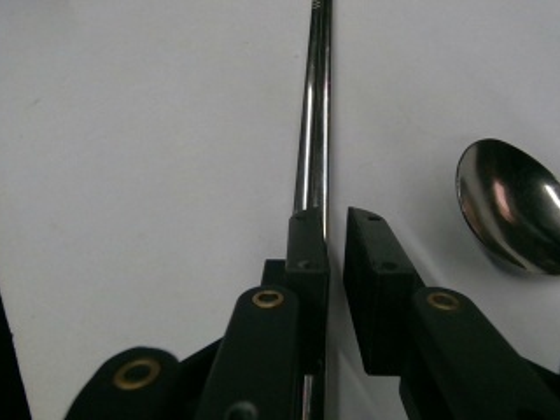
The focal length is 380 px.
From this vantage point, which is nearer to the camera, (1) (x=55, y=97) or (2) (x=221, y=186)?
(2) (x=221, y=186)

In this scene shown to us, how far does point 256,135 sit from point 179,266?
0.05 meters

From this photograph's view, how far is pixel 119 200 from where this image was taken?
0.14 m

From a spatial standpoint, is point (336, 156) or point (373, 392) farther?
point (336, 156)

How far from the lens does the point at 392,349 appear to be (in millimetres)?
71

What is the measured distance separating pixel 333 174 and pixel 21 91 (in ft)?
0.44

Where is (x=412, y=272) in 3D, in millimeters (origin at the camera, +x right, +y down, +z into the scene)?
(24, 12, 69)

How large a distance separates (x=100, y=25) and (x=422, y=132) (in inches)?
5.69

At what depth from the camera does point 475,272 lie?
0.359 ft

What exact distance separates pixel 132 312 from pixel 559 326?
124mm

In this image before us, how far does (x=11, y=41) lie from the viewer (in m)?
0.17

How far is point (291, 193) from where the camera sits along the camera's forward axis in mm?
125

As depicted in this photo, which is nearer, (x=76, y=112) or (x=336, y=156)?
(x=336, y=156)

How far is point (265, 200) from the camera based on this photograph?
0.13 m

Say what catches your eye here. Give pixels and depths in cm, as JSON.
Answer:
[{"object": "chopsticks", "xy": [317, 105], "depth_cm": 13.8}]

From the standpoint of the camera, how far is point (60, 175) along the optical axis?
5.60 inches

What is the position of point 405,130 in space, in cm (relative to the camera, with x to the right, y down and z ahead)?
(4.3, -2.8, 13.0)

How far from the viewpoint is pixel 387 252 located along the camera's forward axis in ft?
0.25
